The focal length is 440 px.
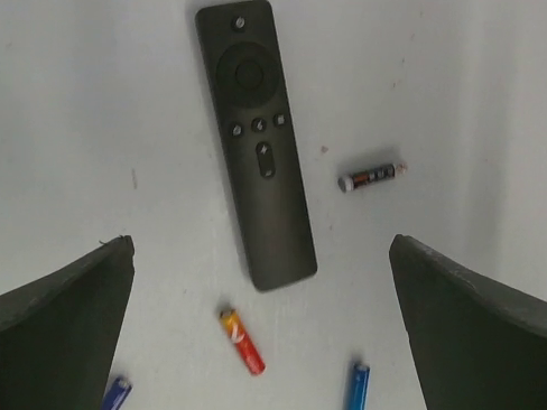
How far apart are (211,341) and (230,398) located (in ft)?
0.13

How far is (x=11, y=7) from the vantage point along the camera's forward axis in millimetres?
184

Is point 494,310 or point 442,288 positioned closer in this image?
point 494,310

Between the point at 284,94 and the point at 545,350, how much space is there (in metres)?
0.17

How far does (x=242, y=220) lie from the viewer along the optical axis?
230 millimetres

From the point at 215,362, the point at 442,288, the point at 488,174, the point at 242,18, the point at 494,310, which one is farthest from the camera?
the point at 488,174

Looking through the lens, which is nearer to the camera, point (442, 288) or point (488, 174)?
point (442, 288)

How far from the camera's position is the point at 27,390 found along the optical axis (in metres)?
0.08

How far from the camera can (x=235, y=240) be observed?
24.3 centimetres

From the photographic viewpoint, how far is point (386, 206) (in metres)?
0.27

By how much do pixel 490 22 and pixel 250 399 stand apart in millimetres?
276

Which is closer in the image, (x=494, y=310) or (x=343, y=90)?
(x=494, y=310)

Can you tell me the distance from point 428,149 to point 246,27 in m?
0.14

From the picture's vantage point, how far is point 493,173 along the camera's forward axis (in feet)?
0.97

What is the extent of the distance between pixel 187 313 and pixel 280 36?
0.16 metres

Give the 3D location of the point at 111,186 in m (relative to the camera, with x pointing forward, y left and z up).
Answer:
(0.214, 0.080, 0.009)

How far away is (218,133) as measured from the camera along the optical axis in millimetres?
227

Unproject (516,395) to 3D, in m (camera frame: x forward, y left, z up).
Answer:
(0.079, -0.043, -0.034)

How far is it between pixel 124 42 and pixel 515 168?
10.32 inches

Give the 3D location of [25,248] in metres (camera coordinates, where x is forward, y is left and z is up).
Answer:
(0.206, 0.118, -0.020)

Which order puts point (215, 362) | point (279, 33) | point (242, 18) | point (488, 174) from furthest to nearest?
point (488, 174) → point (215, 362) → point (279, 33) → point (242, 18)

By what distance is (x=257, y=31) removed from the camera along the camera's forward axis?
0.21 metres

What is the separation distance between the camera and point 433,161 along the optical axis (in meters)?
0.28
